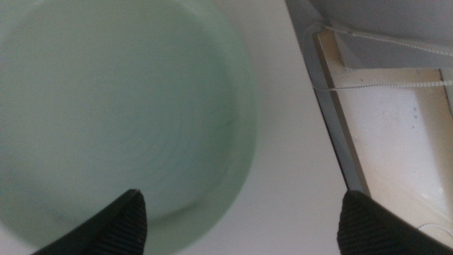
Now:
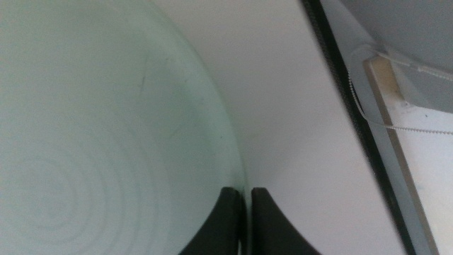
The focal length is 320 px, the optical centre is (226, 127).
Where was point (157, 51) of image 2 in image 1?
out of view
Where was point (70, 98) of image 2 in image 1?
out of view
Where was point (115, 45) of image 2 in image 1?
out of view
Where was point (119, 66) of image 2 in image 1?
out of view
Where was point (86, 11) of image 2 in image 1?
out of view
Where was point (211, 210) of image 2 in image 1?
on the gripper
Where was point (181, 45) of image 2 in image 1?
out of view
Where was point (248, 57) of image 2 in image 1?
out of view
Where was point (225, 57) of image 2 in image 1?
out of view
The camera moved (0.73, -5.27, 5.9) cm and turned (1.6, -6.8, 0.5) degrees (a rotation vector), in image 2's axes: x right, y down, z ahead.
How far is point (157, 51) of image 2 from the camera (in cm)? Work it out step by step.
Same point in image 1: out of view, so can't triangulate
Depth by eye ~ 13.4 cm
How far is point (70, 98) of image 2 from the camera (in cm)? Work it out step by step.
Same point in image 1: out of view, so can't triangulate
Depth by eye ~ 13.8 cm
